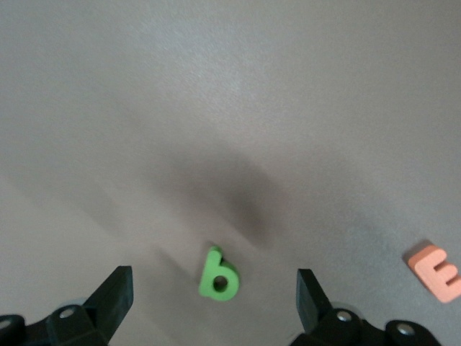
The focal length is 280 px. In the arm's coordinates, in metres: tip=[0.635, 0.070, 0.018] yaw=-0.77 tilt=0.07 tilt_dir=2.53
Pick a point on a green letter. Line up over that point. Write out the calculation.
Green letter: pixel (217, 268)
Going straight down, the gripper lands at: (218, 269)
Gap right in the picture ≈ -0.001 m
Gap up in the picture ≈ 0.001 m
Picture right, in the arm's axes = (cos(yaw), sin(yaw)) = (cos(-0.77), sin(-0.77)) = (0.718, -0.696)
Picture up, in the arm's axes = (-sin(yaw), cos(yaw)) = (0.696, 0.718)
Move = gap right * picture right + gap up * picture up = -0.001 * (0.718, -0.696) + 0.001 * (0.696, 0.718) = (0.000, 0.001) m
Goal = tip + move = (0.635, 0.070) + (0.000, 0.001) = (0.635, 0.071) m
Distance to move = sqrt(0.000^2 + 0.001^2) = 0.001 m
Lined up already (within 0.02 m)? 0.001 < 0.02, so yes
